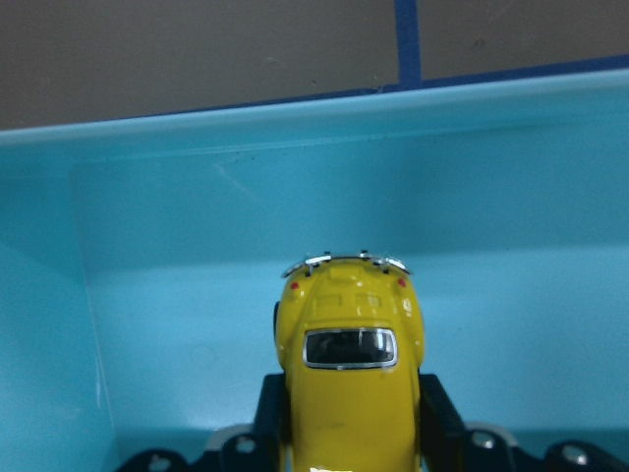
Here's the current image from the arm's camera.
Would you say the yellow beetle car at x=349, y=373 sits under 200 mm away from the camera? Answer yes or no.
yes

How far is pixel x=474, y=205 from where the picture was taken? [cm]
about 22 cm

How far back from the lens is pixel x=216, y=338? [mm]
about 251 mm

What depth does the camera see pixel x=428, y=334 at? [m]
about 0.23 m

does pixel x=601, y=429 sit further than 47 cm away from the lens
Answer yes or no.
no

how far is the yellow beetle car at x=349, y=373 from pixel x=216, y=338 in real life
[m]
about 0.14 m

